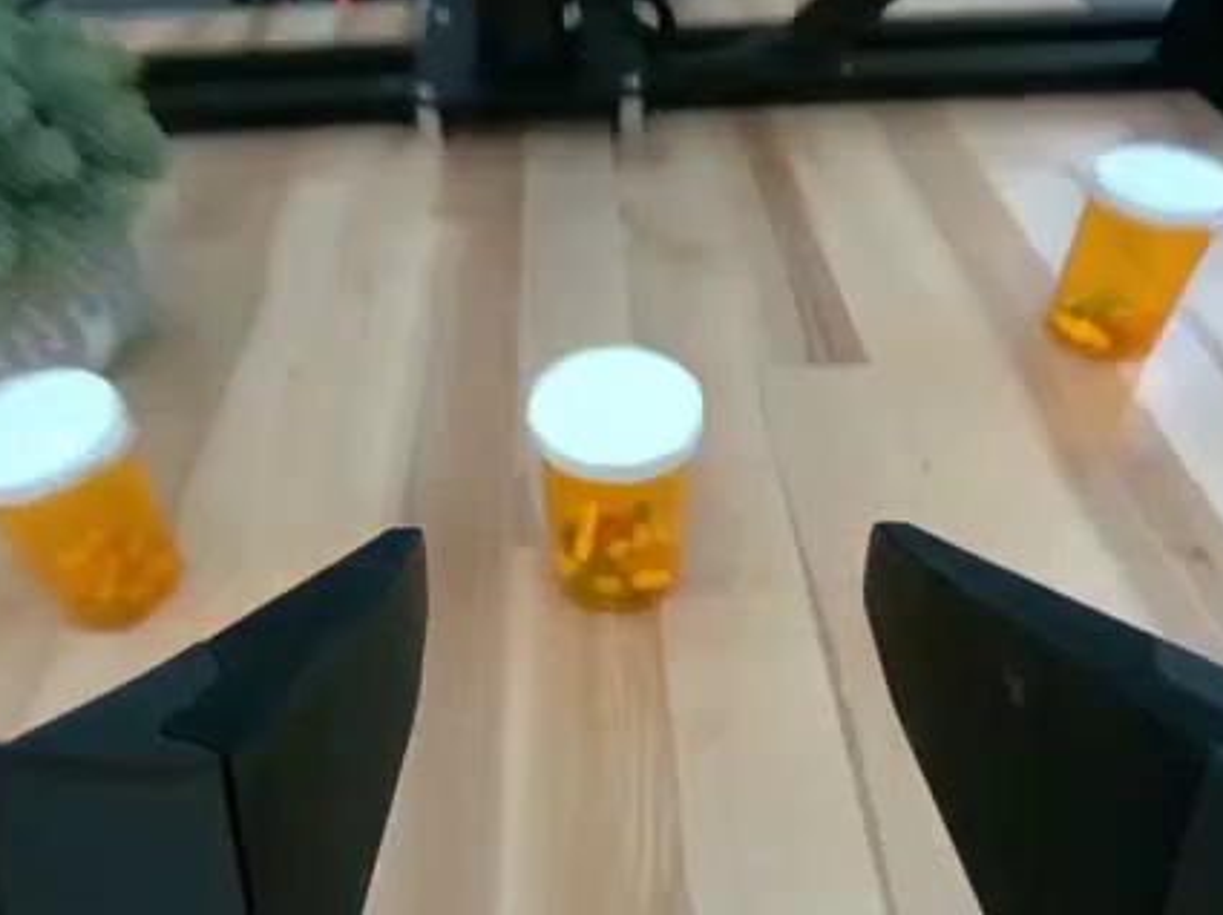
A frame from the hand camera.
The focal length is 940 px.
Input: Which way along the image's horizontal axis does the white textured pot near (50, 320) need to go to meet the big white cap near (617, 398)? Pick left or right.
[1] right [2] left
Output: 1
Input: Does the big white cap near (617, 398) measure over 30 millimetres across?
[1] Yes [2] No
Output: 1
